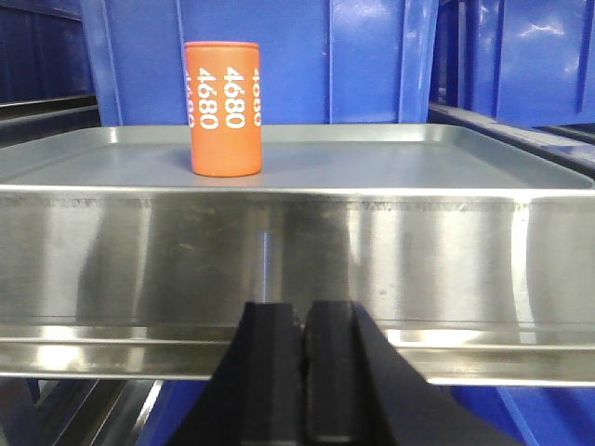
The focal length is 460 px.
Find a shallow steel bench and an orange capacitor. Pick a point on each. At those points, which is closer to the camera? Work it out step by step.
Shallow steel bench: pixel (372, 252), depth ≈ 19.2 cm
Orange capacitor: pixel (224, 106), depth ≈ 27.6 cm
Depths: 19.2 < 27.6
Closer: shallow steel bench
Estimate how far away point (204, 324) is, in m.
0.203
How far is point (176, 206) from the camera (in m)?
0.190
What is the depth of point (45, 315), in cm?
20.7
